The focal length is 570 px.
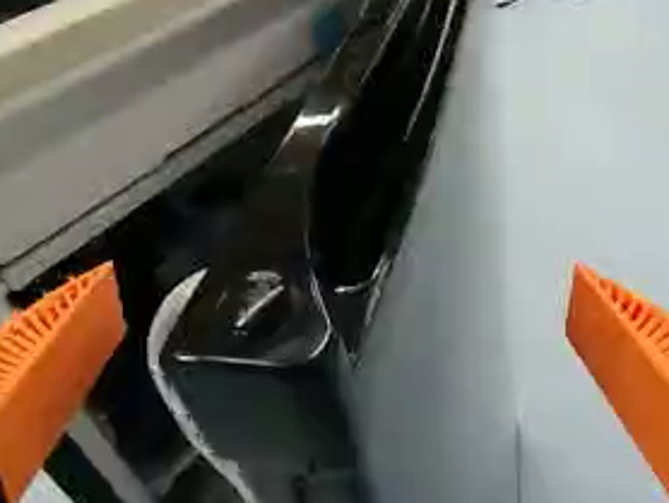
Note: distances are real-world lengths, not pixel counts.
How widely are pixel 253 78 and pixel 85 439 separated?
11.42 inches

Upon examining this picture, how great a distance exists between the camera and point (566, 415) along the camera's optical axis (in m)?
0.872

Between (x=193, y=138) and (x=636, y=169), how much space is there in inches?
44.84

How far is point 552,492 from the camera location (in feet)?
2.636

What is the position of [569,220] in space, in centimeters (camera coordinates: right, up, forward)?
(48.6, 6.5, 118.0)

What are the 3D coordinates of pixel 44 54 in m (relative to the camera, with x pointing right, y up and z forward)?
(-0.135, 0.091, 0.258)

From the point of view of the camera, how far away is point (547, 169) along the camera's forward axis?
1315 mm

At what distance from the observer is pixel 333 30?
52.3 cm

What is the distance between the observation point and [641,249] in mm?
1087

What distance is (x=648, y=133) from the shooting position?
4.433 ft

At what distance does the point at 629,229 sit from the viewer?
44.41 inches

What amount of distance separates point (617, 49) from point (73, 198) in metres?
1.809

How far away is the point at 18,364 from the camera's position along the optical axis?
0.139 meters

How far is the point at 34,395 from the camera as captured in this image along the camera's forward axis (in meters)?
0.142

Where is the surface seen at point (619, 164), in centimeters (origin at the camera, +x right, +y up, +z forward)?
(65.6, 19.7, 128.4)
